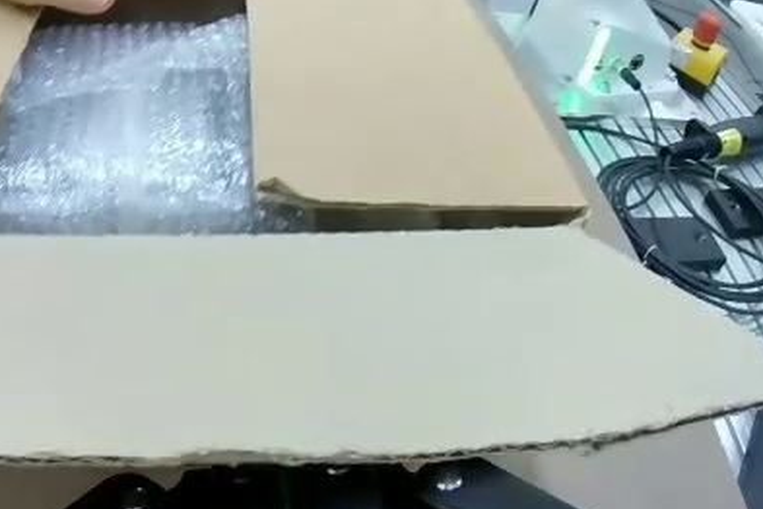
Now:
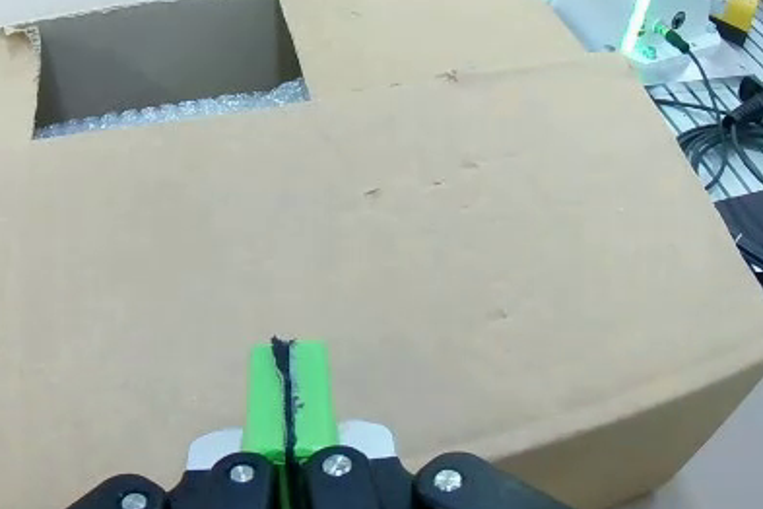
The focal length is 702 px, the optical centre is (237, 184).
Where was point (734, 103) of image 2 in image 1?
[676, 140]
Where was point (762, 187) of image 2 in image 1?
[688, 214]
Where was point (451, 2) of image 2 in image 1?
out of view
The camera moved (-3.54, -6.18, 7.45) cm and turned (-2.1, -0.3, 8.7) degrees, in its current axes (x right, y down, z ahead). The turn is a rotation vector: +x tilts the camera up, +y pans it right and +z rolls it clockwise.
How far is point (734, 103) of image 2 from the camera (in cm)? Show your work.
Same point in image 1: (676, 140)
Lens distortion: too large to triangulate
Depth by eye ≈ 61.9 cm
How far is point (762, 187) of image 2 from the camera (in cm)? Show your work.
Same point in image 1: (688, 214)
Lens distortion: too large to triangulate
Depth by eye ≈ 52.8 cm
